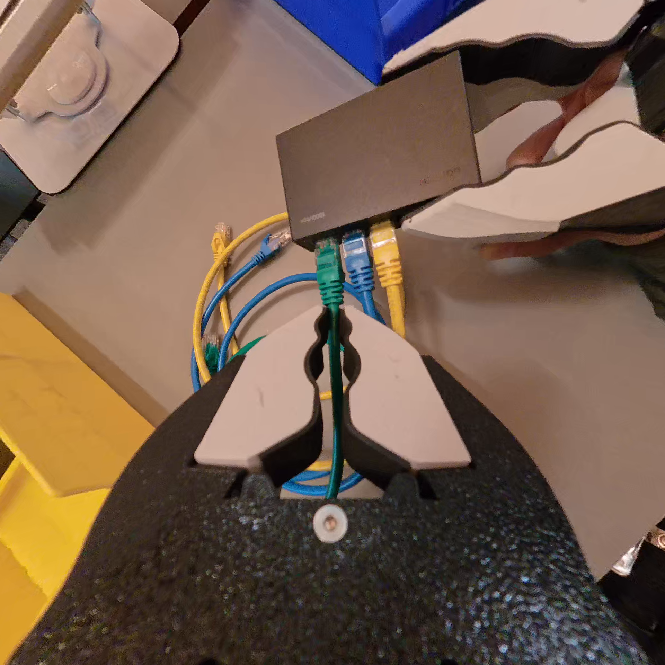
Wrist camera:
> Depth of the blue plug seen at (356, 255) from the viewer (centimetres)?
13.1
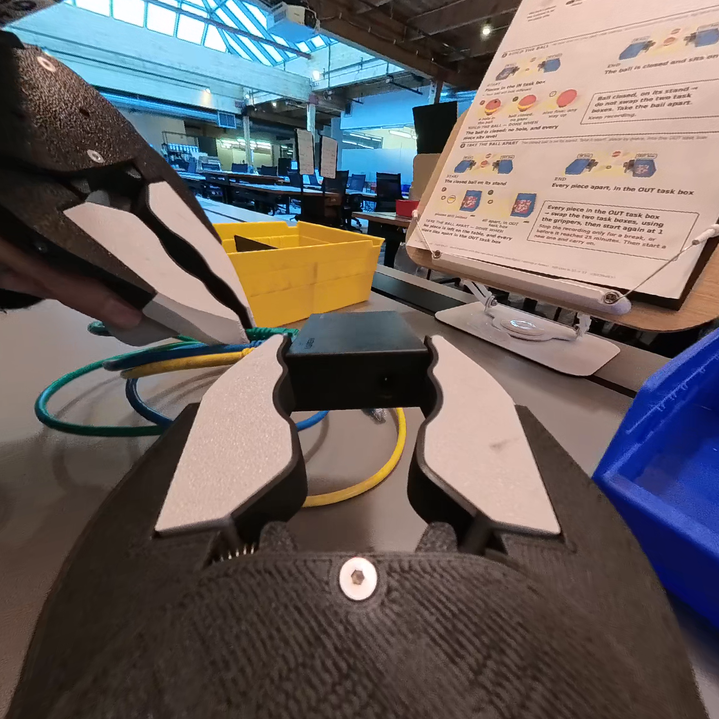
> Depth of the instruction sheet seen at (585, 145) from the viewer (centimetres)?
33.4
